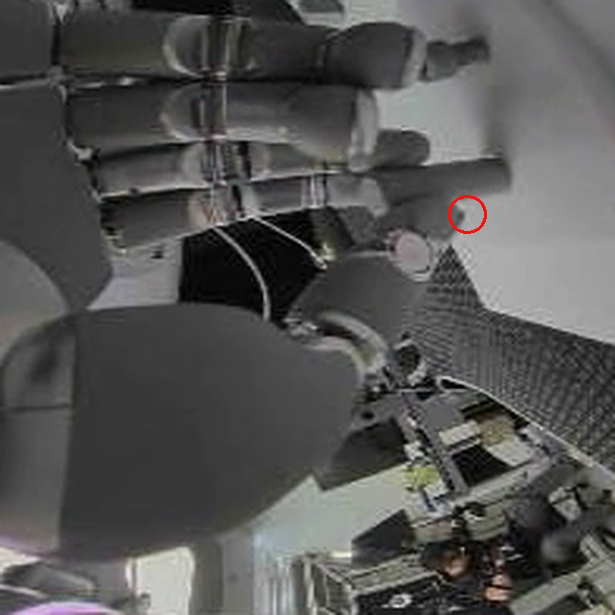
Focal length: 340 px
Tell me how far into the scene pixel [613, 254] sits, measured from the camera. roughly 0.094 m
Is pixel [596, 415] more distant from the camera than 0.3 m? no
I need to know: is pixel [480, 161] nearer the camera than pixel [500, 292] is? yes
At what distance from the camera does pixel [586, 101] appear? roughly 0.066 m
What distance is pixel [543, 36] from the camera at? roughly 0.061 m
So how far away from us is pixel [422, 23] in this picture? roughly 0.095 m
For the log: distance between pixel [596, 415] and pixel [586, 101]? roughly 0.168 m
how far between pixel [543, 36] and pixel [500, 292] roughly 0.148 m
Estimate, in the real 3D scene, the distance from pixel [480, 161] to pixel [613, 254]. roughly 0.051 m
